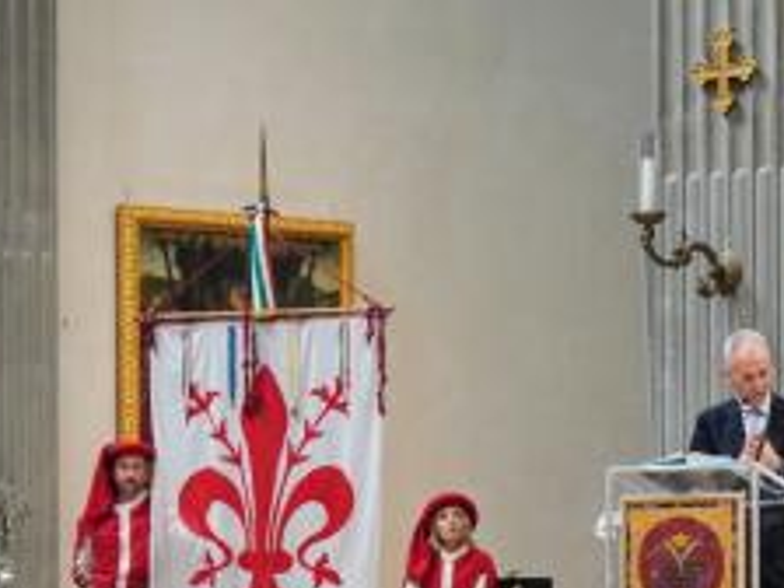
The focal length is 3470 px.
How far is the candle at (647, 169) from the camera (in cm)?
1431.2
